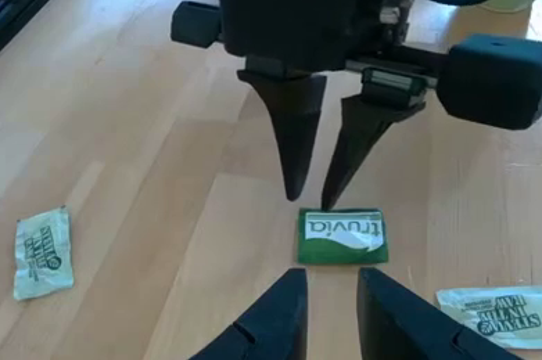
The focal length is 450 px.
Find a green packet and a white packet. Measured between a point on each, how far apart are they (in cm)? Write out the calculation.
Green packet: at (344, 233), depth ≈ 27.0 cm
White packet: at (45, 276), depth ≈ 26.6 cm
Difference across the image ≈ 18.1 cm
Depth difference = 27.0 - 26.6 = 0.4 cm
Straight-line distance = √(difference across the image² + depth difference²) = √(18.1² + 0.4²) = 18.1 cm
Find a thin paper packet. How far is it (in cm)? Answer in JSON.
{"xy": [510, 313], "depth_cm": 23.9}
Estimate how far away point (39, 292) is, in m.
0.260
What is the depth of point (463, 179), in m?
0.295
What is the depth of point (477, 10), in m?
0.409
